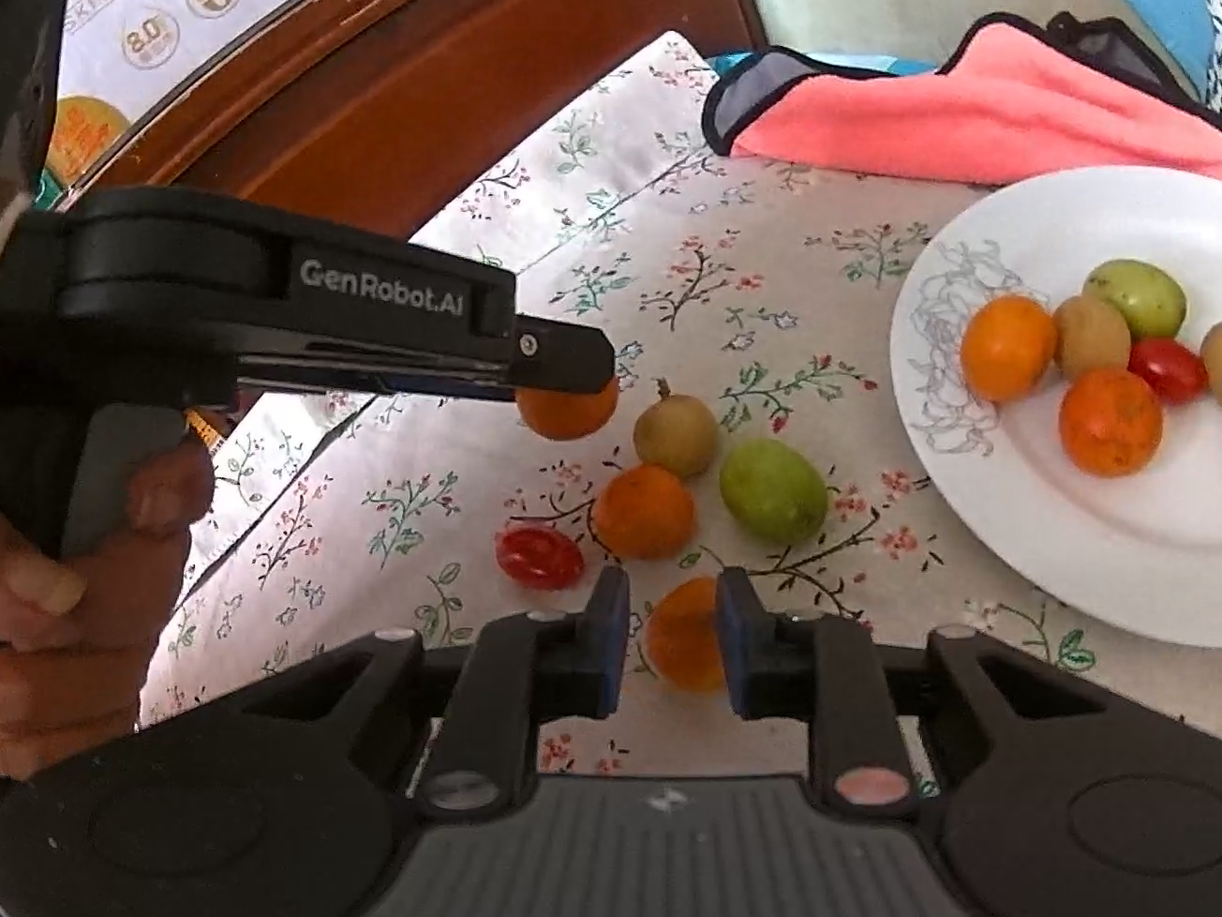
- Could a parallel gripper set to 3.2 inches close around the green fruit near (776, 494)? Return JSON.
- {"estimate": true}
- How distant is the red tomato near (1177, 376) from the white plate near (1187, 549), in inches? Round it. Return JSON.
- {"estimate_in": 2}
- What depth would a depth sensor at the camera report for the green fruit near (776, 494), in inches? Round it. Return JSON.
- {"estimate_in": 8}
